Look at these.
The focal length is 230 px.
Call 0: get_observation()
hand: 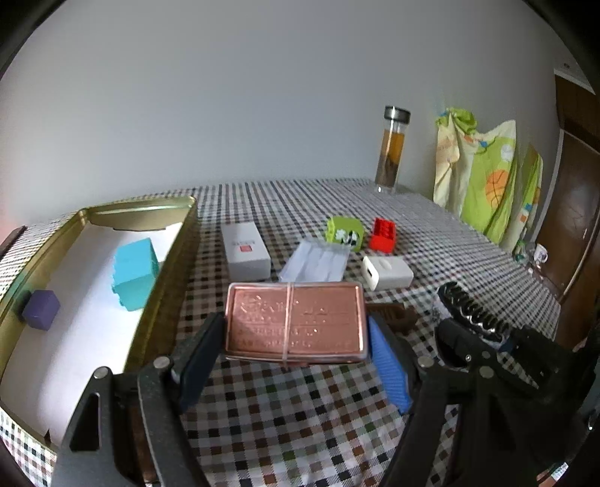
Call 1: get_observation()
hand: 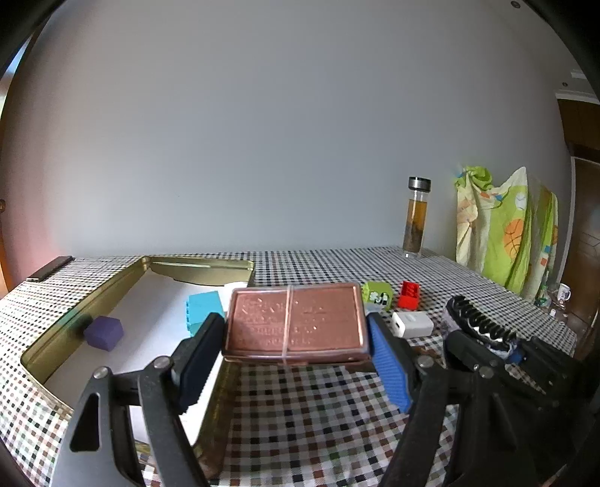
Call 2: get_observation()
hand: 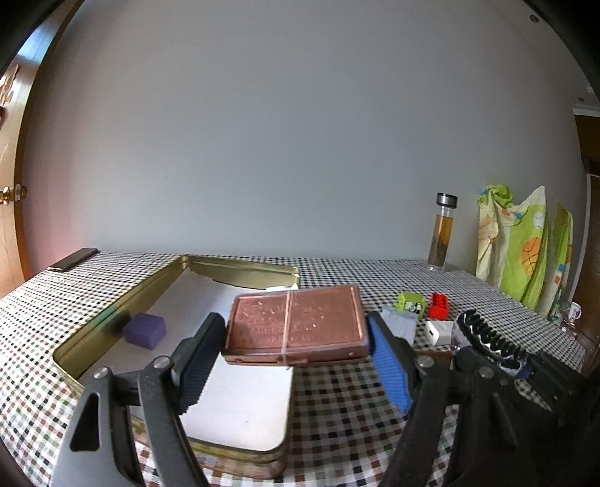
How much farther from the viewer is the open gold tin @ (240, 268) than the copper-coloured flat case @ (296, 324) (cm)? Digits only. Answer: 24.9
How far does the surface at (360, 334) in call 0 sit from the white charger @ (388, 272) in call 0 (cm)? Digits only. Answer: 13.4
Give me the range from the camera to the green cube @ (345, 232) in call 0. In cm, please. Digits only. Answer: 26.9
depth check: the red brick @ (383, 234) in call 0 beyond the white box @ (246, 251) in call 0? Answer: Yes.
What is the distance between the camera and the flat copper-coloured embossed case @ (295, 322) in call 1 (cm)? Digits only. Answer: 11.0
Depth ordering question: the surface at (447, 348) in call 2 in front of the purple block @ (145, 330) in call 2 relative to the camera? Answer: No.
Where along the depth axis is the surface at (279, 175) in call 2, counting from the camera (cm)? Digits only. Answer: 52.2
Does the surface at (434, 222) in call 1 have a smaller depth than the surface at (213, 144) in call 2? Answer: No.
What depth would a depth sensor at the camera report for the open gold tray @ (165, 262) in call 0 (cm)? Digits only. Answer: 15.1
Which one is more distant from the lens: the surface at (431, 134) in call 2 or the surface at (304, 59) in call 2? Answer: surface at (431, 134) in call 2
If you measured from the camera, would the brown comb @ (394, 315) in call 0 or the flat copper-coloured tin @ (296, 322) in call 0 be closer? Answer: flat copper-coloured tin
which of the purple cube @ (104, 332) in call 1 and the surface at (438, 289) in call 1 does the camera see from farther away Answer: surface at (438, 289) in call 1
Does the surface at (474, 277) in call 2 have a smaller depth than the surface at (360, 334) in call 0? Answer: No.
